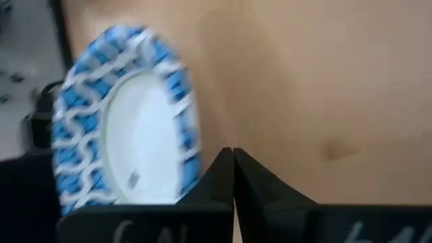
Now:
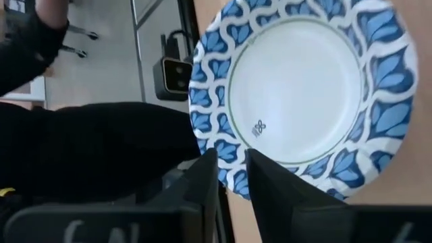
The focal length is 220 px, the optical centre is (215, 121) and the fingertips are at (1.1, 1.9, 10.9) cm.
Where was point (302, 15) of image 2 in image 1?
[148, 69]
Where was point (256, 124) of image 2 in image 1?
[131, 175]
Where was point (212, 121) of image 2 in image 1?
[84, 179]
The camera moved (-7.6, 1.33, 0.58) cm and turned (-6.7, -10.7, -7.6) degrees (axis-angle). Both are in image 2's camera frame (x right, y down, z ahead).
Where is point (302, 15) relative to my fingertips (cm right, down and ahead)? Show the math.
Same point in image 1: (148, 69)
Lens distortion: small
Corrected for the turn = (148, 69) rotated by (6.7, 10.7, 7.6) degrees = (198, 38)
Disparity in x = 198 - 302 = -104 px
Pixels from centre = 198 - 215 = -17 px
Depth = (focal length * move right - pixels from centre * move ahead) / disparity = (220 * (-7.6) - (-17) * 0.58) / (-104) = (-1672 - (-9.86)) / (-104) = -1662.14 / (-104) = 16.0 cm
Right of the camera = (x - centre x) * depth / focal length = (302 - 215) * 16.0 / 220 = 6.3 cm
Down from the camera = (y - centre y) * depth / focal length = (15 - 121) * 16.0 / 220 = -7.7 cm
Offset = (right, down, depth) - fingertips = (6.3, -7.7, 16.0) - (1.1, 1.9, 10.9) = (5.2, -9.6, 5.1) cm
Between the fingers? no
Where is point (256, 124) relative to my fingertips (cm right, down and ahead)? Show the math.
Same point in image 1: (131, 175)
Lens distortion: small
Corrected for the turn = (131, 175) rotated by (6.7, 10.7, 7.6) degrees = (172, 138)
Disparity in x = 172 - 256 = -84 px
Pixels from centre = 172 - 215 = -43 px
Depth = (focal length * move right - pixels from centre * move ahead) / disparity = (220 * (-7.6) - (-43) * 0.58) / (-84) = (-1672 - (-24.94)) / (-84) = -1647.06 / (-84) = 19.6 cm
Right of the camera = (x - centre x) * depth / focal length = (256 - 215) * 19.6 / 220 = 3.7 cm
Down from the camera = (y - centre y) * depth / focal length = (124 - 121) * 19.6 / 220 = 0.3 cm
Offset = (right, down, depth) - fingertips = (3.7, 0.3, 19.6) - (1.1, 1.9, 10.9) = (2.6, -1.6, 8.7) cm
Between the fingers? no
